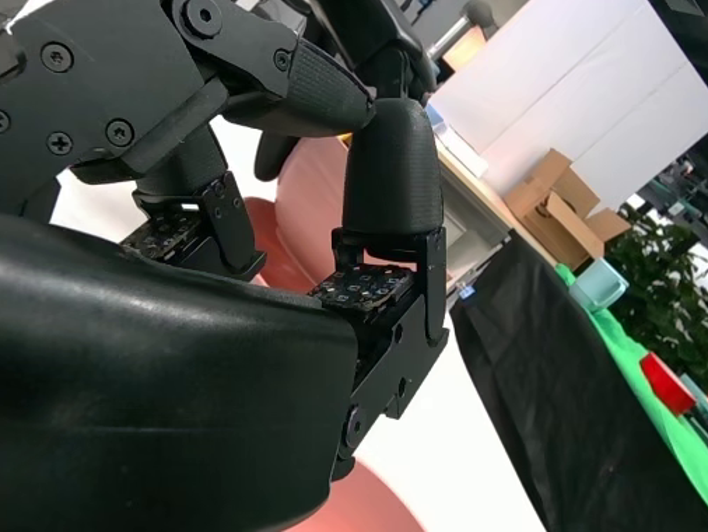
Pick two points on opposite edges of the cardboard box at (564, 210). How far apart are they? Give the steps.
Real span ≈ 38.8 cm
Edge pixels: (529, 175), (603, 249)
Apparent span = √((603 − 529)² + (249 − 175)²) = 105 px
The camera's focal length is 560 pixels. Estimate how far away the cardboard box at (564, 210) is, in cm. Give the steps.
Distance = focal length × real span ÷ apparent span = 560 × 38.8 ÷ 105 = 206.9 cm
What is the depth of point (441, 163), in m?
1.819
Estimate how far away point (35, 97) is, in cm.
6.9
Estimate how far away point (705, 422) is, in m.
1.103
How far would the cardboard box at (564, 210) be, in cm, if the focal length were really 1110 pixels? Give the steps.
Distance = focal length × real span ÷ apparent span = 1110 × 38.8 ÷ 105 = 410.2 cm
